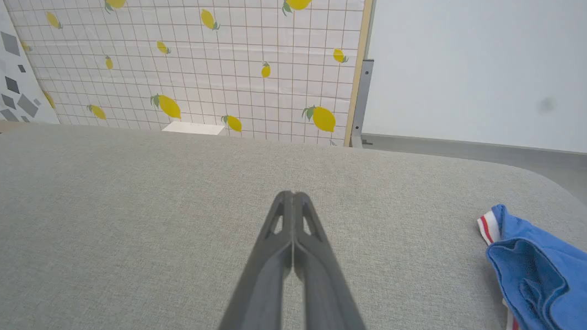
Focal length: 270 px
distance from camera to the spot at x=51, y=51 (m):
0.877
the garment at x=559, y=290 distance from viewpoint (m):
0.191
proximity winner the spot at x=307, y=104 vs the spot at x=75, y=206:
spot at x=75, y=206
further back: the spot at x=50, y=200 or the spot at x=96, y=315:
spot at x=50, y=200
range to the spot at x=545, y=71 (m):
0.826
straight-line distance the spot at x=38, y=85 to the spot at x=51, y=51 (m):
0.173
